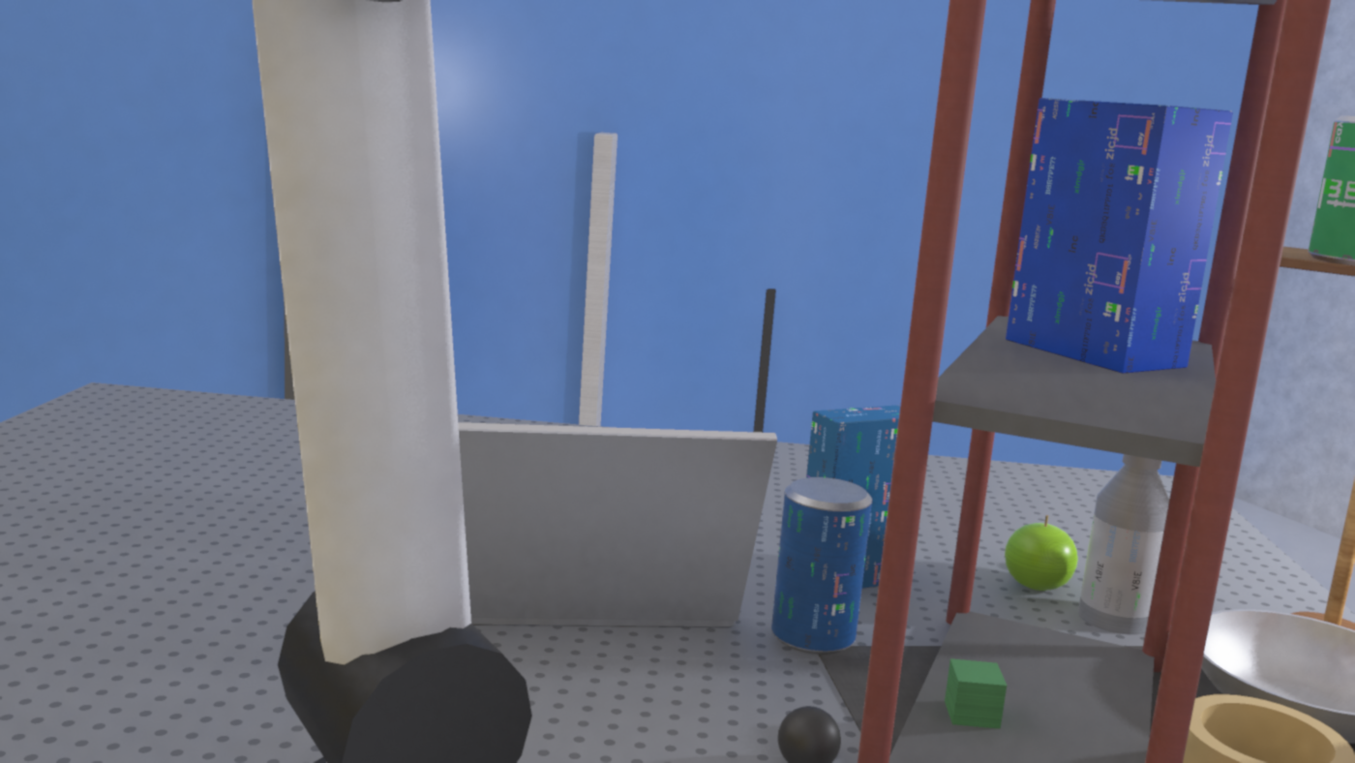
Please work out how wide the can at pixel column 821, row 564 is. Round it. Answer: 6 centimeters.
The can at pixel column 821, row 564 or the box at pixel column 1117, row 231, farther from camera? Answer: The can.
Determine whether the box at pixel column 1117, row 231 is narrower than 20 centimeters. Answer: Yes.
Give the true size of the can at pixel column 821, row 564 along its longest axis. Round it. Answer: 13 centimeters.
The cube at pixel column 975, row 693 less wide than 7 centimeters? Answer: Yes.
